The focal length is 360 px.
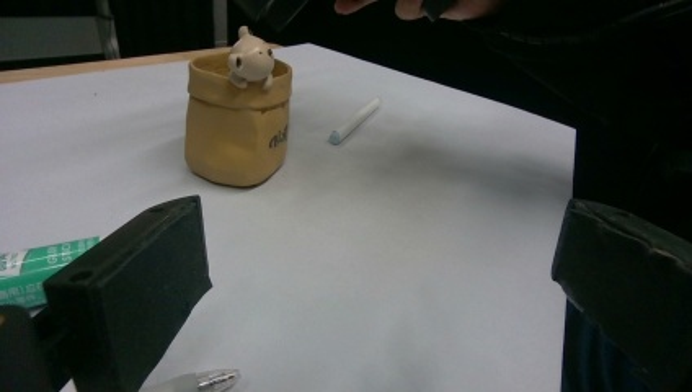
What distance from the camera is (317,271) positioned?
0.206 m

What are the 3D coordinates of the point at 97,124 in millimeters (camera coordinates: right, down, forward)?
(-214, -62, 302)

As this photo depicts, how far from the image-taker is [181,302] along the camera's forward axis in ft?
0.254

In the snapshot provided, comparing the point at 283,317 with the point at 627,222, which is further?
the point at 283,317

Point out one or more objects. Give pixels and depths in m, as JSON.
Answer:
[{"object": "tan holder", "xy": [234, 129], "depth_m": 0.236}]

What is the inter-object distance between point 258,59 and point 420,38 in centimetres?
107.5

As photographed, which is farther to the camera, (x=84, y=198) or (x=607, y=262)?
(x=84, y=198)

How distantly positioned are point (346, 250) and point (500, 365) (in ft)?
0.340

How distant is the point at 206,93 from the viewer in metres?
0.226

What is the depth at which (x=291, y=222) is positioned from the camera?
23.8 cm

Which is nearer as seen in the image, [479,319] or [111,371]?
[111,371]

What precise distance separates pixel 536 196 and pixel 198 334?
1.006 ft

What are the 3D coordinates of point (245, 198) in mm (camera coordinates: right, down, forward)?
(-71, 1, 252)

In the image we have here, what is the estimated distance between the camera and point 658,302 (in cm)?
6.3

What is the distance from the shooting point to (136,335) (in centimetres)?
6.3

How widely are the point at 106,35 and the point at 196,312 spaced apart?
1824 mm

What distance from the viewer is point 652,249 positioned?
0.064m

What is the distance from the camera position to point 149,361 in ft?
0.220
